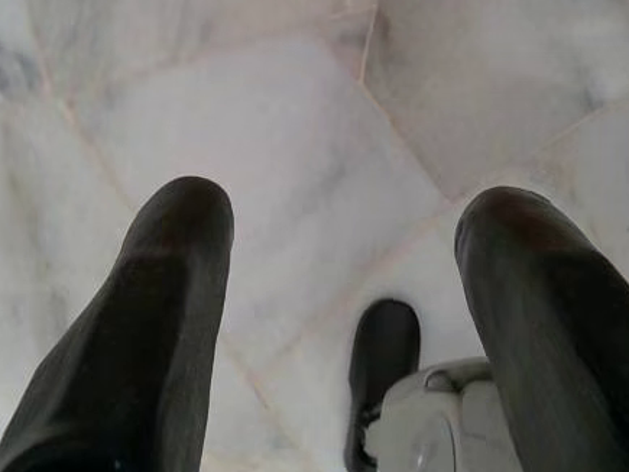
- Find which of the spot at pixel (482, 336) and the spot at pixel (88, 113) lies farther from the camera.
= spot at pixel (88, 113)
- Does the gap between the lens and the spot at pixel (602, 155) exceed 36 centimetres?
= Yes
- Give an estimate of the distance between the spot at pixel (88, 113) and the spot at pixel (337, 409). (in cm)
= 43.1
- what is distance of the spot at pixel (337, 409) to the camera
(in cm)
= 64.4
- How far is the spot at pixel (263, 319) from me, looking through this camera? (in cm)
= 64.8
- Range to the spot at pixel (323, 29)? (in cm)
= 65.8
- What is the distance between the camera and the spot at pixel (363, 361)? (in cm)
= 61.4
